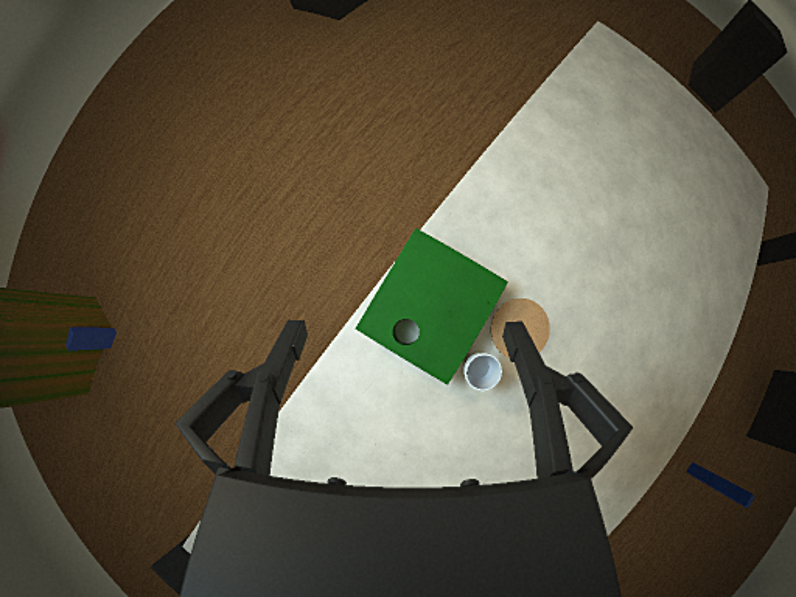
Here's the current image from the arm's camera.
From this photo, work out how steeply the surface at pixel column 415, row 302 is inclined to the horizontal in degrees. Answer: 0
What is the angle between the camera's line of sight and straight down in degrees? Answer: 7
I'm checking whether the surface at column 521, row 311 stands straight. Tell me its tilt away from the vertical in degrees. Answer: 90
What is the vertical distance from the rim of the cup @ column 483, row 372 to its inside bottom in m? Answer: 0.04
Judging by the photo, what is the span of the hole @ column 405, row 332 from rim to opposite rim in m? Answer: 0.03
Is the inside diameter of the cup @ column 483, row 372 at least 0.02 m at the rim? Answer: yes
